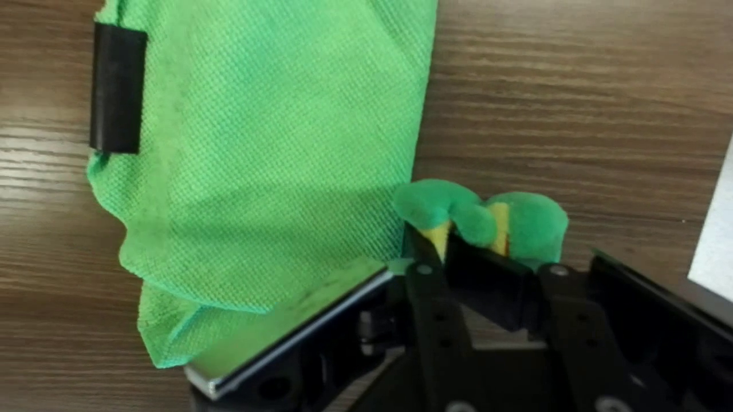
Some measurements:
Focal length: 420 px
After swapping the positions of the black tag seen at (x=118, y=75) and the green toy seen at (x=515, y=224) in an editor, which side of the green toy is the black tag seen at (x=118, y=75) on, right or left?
Right
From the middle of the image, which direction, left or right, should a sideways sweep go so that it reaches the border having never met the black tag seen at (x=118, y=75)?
Right
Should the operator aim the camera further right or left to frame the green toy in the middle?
Right
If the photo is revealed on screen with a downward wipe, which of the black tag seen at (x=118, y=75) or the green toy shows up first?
The black tag
